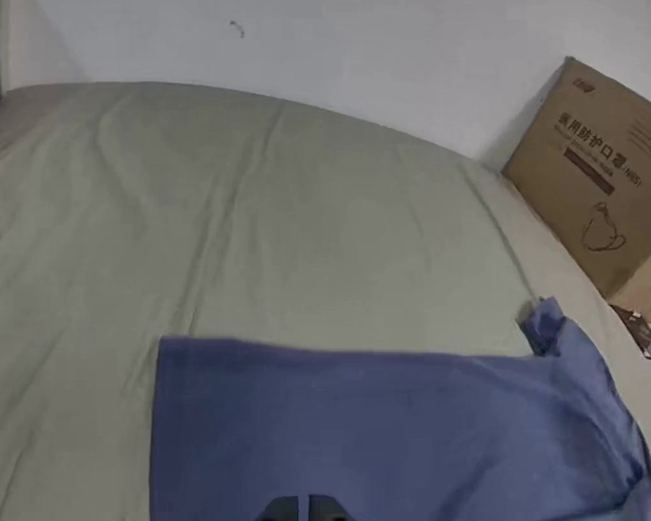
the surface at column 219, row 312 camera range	31.3 cm
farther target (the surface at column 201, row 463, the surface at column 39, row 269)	The surface at column 39, row 269
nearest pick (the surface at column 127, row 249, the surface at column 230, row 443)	The surface at column 230, row 443
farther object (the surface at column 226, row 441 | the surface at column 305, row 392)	The surface at column 305, row 392
